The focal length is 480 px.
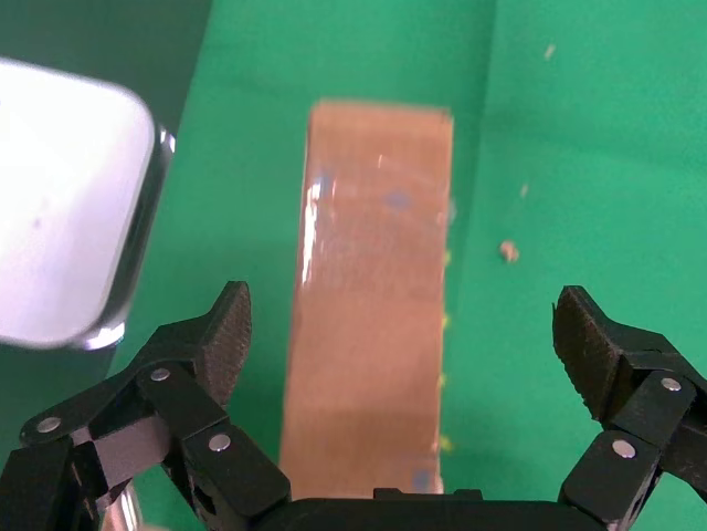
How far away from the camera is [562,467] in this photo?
0.391m

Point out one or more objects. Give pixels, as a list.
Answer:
- box (370, 300)

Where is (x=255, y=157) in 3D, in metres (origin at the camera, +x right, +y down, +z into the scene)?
(-0.090, -0.100, 0.452)

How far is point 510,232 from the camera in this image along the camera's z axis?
44.1 cm

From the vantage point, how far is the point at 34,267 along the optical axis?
0.480m

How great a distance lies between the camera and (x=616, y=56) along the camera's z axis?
0.478 metres

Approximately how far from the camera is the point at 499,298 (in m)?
0.426

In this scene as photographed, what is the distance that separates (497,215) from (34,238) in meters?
0.451

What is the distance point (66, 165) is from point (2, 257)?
0.108 meters

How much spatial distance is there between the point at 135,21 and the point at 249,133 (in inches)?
9.45

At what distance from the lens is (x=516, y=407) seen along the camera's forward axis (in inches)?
15.87

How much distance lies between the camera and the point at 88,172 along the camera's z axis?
0.498m

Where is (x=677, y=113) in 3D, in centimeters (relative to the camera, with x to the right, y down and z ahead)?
(32.6, -15.3, 46.7)

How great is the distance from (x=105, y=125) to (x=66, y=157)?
0.165 feet

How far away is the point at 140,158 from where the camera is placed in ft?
1.639
